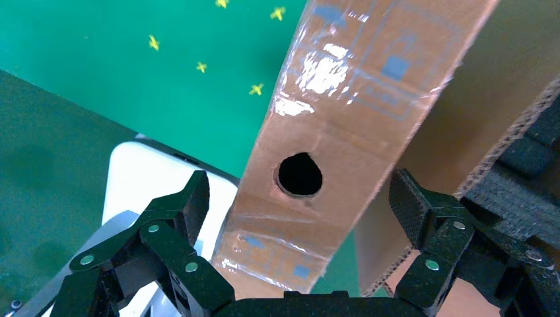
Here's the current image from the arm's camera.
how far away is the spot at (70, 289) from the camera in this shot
approx. 0.074 metres
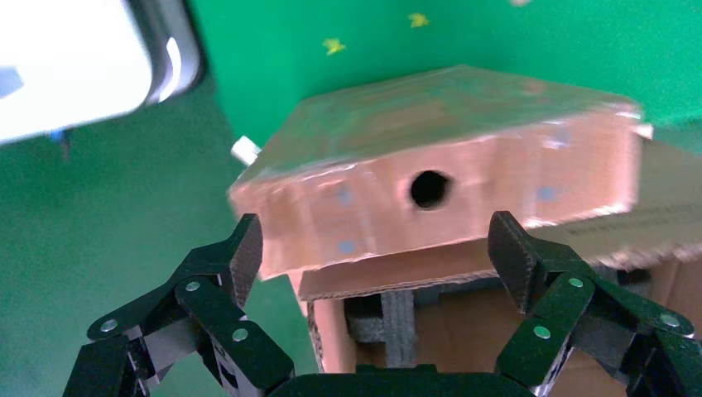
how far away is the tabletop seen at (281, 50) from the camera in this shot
approx. 0.316 metres
